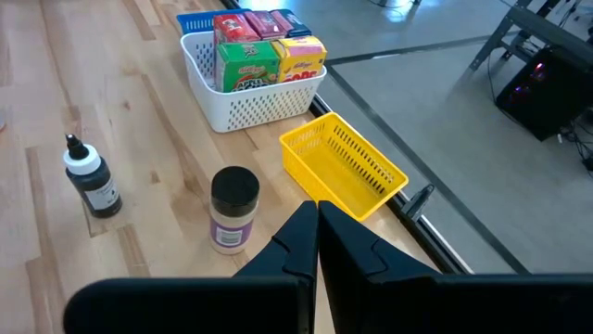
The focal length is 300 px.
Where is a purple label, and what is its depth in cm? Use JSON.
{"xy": [229, 237], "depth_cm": 32.0}
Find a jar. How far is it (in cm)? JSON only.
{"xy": [235, 184], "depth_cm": 28.1}
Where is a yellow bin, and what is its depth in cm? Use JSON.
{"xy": [346, 175], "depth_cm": 45.5}
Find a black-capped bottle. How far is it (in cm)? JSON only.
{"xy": [87, 170], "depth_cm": 28.0}
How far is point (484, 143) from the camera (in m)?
2.004
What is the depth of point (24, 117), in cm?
40.2
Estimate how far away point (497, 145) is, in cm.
201.6
